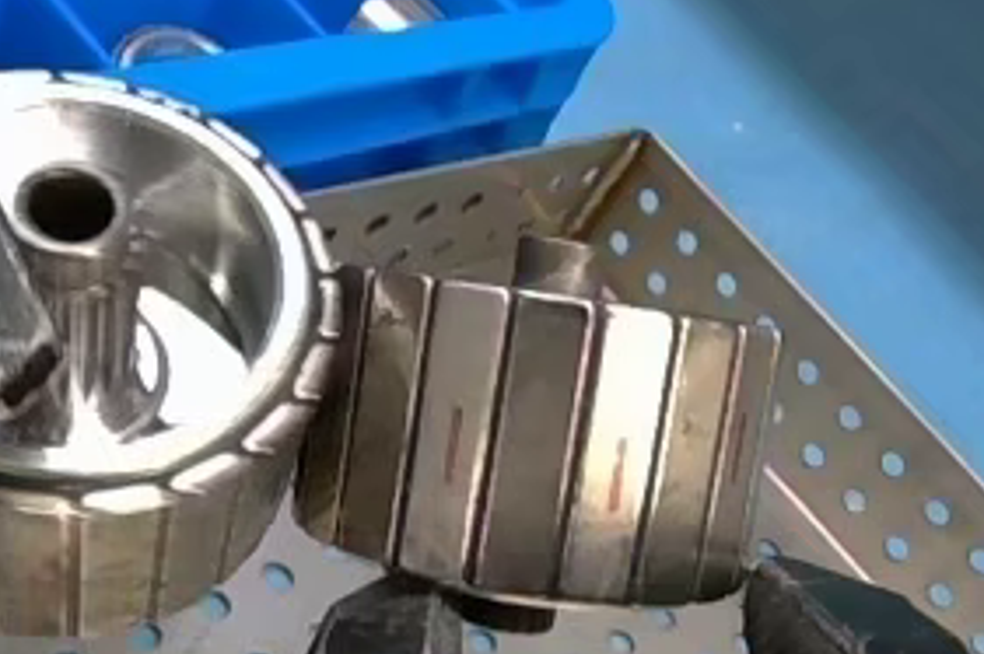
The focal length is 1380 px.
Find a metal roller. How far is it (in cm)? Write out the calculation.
Pixel: (537, 442)
Edge pixels: (329, 392), (759, 454)
Apparent size = sqrt((759 - 329)**2 + (454 - 392)**2) = 434 px
Real size ~ 3.2 cm
Depth = focal length * real size / apparent size = 1380 * 3.2 / 434 = 10.2 cm
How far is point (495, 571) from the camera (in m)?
0.098
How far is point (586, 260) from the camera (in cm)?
10.3
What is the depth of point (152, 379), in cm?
10.2
